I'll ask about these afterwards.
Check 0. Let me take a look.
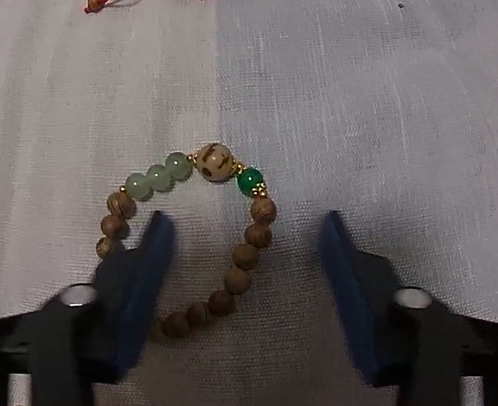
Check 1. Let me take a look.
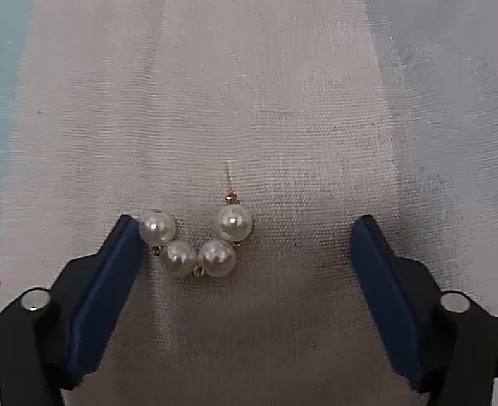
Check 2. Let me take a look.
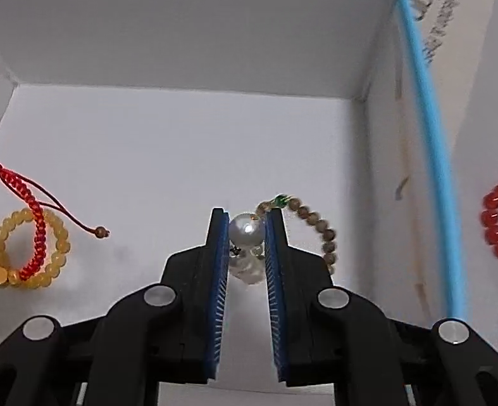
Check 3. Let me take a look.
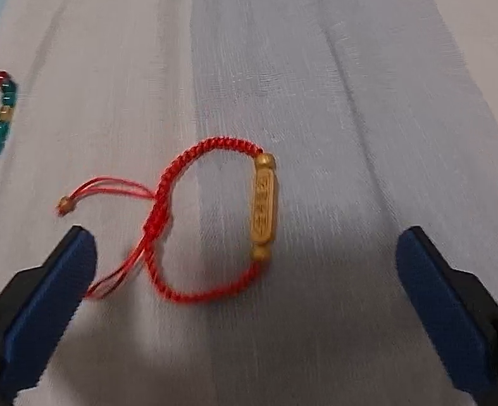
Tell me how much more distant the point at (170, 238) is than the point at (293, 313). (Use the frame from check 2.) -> About 18.2 cm.
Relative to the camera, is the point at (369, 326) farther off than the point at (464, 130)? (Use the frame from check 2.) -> No.
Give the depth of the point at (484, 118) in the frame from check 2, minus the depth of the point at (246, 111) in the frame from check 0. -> 15.9 cm.
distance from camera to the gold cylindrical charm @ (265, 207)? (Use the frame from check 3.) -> About 14.8 cm.
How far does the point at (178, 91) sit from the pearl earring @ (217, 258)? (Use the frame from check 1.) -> About 5.9 cm.
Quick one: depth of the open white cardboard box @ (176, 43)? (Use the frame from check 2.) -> About 26.0 cm.
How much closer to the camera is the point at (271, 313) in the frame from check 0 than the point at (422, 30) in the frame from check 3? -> 5.8 cm.
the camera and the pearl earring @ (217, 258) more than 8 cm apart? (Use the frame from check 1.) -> Yes.
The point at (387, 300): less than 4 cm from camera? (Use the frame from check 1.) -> No.
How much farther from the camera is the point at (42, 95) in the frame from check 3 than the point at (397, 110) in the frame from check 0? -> 5.3 cm.
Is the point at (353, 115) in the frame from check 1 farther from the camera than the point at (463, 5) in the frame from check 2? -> No.
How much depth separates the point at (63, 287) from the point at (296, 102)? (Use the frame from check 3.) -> About 7.0 cm.
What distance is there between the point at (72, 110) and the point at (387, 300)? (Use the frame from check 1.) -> About 12.3 cm.
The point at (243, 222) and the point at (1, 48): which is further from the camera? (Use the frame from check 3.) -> The point at (1, 48).
